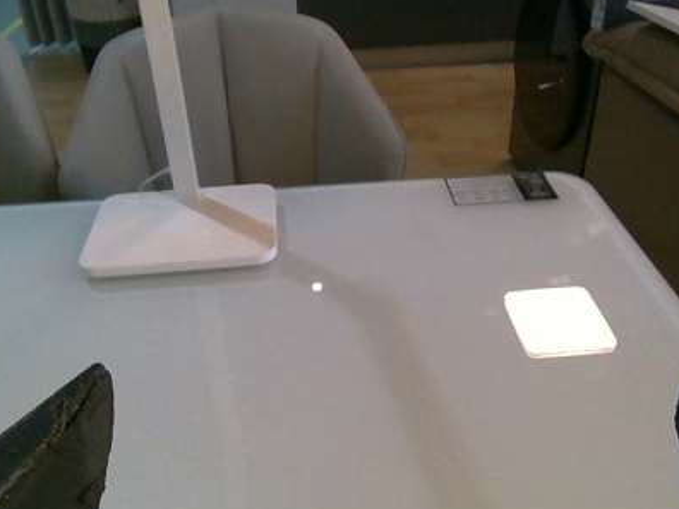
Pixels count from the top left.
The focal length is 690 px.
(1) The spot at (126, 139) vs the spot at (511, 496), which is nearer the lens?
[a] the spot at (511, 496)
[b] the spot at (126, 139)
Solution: a
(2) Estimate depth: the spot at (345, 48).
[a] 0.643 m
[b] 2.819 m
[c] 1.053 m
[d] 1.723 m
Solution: c
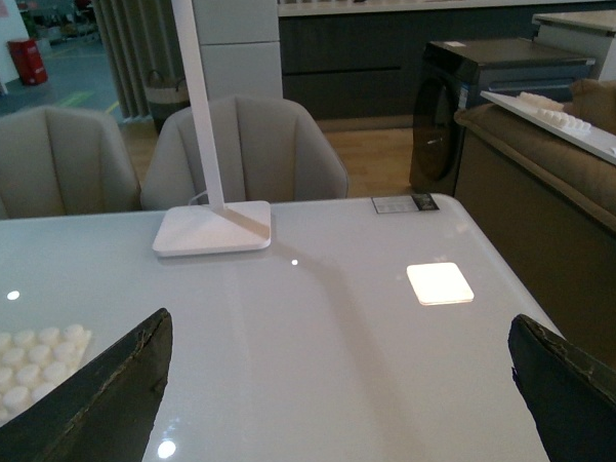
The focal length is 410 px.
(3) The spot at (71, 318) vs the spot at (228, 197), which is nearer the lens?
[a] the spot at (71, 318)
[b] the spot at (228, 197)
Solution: a
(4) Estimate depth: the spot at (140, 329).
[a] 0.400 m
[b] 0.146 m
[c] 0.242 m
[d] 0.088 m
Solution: d
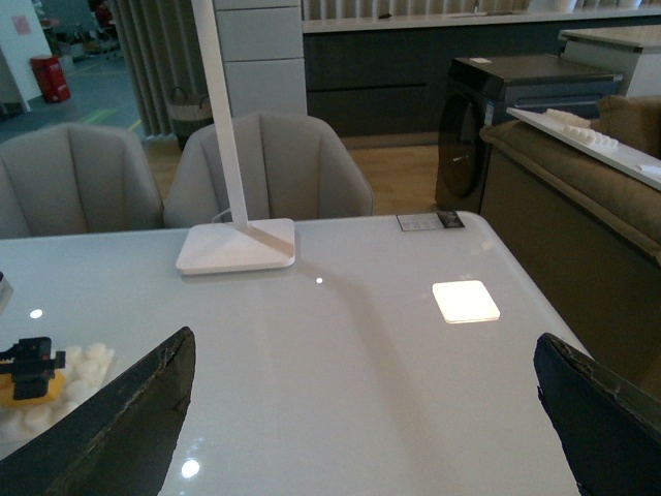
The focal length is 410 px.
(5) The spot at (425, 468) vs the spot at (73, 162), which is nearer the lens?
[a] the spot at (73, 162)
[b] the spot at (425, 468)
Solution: b
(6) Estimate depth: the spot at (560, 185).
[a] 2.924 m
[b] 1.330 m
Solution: b
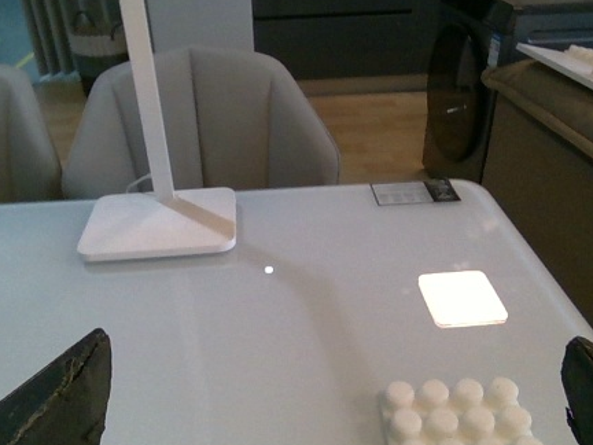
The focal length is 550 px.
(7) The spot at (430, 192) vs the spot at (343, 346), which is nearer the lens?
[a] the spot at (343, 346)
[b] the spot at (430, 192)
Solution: a
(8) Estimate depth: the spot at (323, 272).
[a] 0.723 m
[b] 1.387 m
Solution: a
